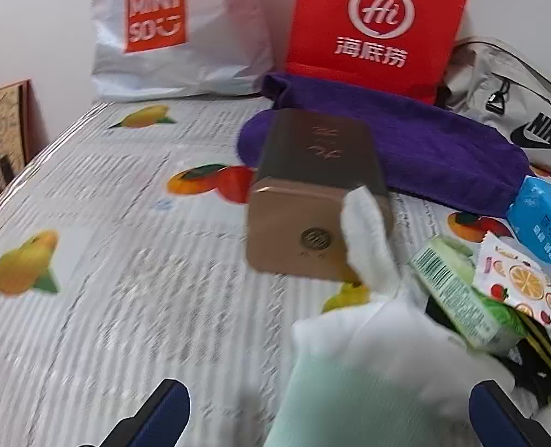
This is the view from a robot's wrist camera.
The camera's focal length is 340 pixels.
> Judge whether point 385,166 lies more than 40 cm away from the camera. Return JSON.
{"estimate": false}
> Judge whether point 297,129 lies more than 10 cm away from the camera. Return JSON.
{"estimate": true}
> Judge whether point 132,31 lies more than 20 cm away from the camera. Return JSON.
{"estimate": true}
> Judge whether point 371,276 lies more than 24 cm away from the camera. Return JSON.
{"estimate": false}
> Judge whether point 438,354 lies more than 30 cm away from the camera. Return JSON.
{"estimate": false}
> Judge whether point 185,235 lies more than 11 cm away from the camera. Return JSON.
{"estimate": true}
